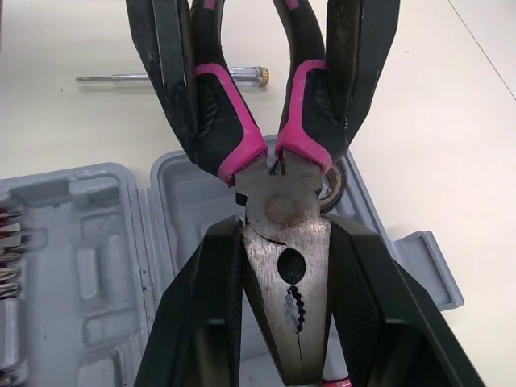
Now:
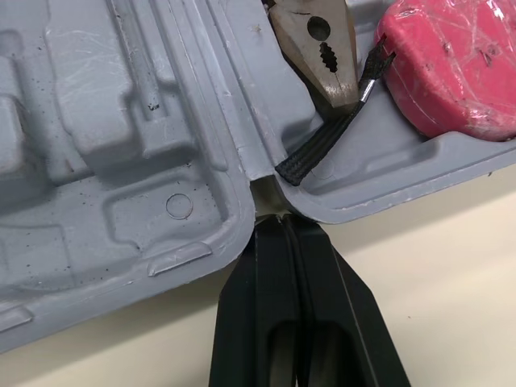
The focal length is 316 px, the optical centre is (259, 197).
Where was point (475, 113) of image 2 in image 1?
out of view
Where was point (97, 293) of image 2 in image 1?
out of view
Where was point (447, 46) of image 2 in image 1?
out of view
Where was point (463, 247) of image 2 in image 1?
out of view
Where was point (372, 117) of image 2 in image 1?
out of view
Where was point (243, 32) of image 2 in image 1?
out of view
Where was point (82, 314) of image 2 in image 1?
out of view
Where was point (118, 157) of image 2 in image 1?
out of view
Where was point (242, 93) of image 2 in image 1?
out of view
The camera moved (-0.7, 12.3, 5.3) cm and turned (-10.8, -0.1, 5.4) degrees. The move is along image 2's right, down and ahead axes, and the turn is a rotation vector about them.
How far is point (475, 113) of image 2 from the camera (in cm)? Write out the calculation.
In image 1: out of view, so can't triangulate
Depth by eye ~ 9.4 cm
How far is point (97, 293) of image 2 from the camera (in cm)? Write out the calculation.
In image 1: out of view, so can't triangulate
Depth by eye ~ 7.2 cm
